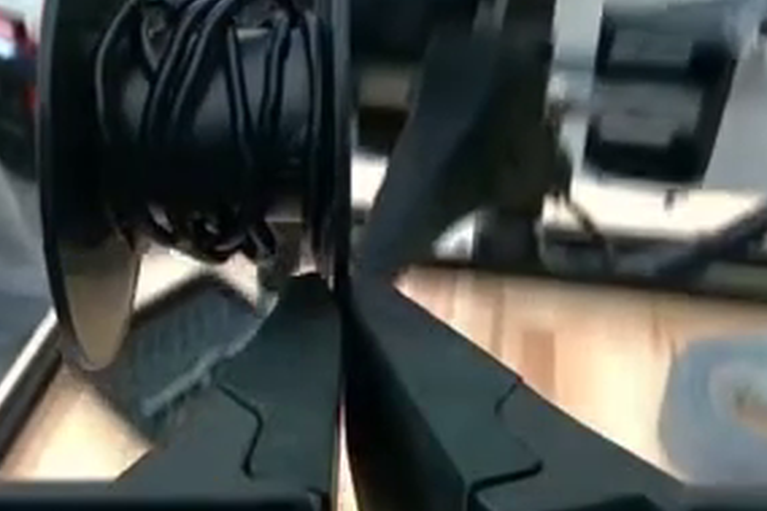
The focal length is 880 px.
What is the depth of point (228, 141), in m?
0.12
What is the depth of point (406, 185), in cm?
22.9
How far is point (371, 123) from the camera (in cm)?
26.4
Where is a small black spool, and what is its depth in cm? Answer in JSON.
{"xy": [193, 128], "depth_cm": 12.2}
